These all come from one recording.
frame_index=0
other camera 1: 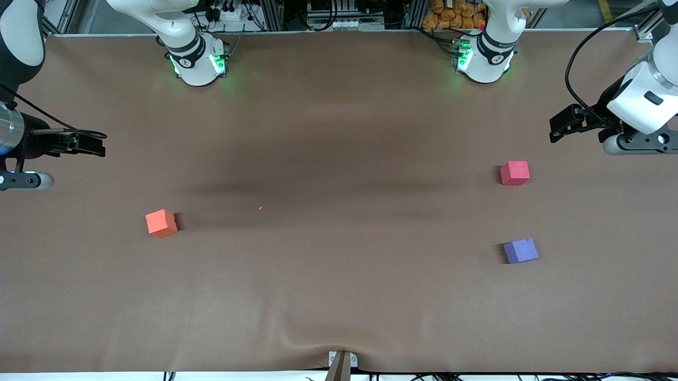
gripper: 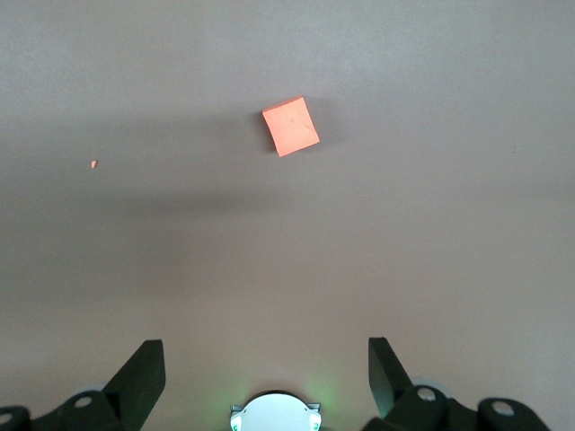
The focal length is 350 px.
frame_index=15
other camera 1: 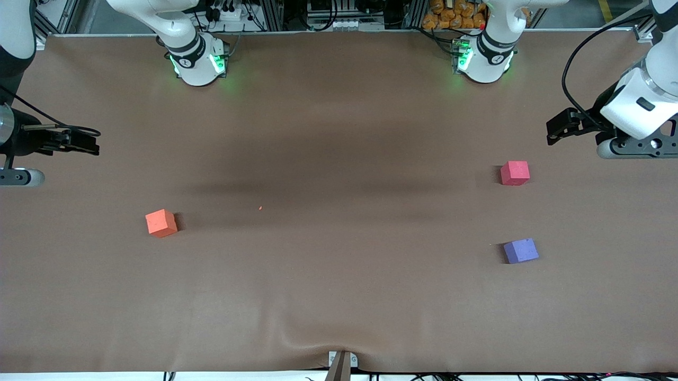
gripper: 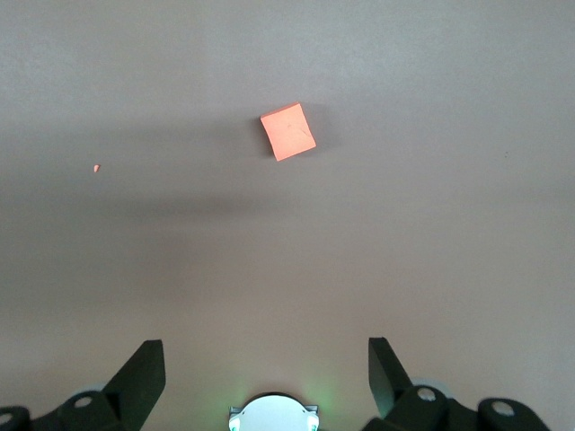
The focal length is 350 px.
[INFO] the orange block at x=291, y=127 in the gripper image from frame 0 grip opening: 5.9 cm
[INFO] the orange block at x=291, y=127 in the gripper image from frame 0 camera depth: 46.7 cm
